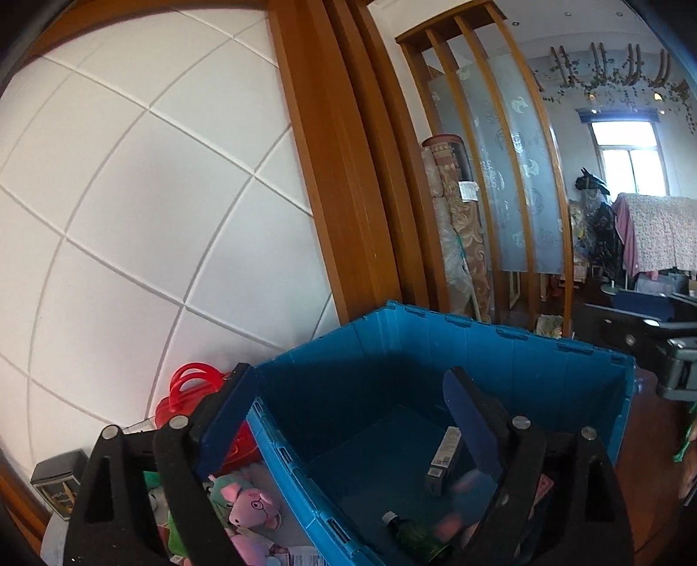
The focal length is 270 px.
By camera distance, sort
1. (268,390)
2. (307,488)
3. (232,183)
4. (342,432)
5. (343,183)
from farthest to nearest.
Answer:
(343,183) → (232,183) → (342,432) → (268,390) → (307,488)

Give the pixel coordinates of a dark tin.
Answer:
[57, 483]

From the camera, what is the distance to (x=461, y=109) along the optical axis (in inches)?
42.21

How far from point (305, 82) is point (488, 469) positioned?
36.88 inches

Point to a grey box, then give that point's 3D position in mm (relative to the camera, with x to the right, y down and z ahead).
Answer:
(444, 456), at (186, 312, 420)

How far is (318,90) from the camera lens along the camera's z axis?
66.9 centimetres

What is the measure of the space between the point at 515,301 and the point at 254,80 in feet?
5.569

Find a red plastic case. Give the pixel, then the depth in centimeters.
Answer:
(191, 392), 55.0 centimeters

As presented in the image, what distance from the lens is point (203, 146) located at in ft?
1.955

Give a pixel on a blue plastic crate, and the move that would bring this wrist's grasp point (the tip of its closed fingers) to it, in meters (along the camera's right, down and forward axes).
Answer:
(500,348), offset (0.264, 0.059, 0.268)

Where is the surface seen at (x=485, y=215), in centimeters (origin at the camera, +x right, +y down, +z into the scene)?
(71.0, -40.4, 120.8)

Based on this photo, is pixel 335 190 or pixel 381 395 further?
pixel 335 190

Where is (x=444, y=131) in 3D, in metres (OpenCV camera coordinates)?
(0.548, -0.916, 1.233)

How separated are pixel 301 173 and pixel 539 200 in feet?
3.621

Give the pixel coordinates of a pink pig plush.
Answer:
[252,505]

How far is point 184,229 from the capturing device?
60.4 cm

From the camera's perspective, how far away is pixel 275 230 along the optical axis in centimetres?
76.6

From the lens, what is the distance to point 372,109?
74.9 centimetres

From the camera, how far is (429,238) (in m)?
0.957

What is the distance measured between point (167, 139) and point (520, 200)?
146.1 cm

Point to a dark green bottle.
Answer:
(414, 535)

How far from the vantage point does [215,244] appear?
66.1cm

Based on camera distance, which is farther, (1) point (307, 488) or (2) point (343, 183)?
(2) point (343, 183)
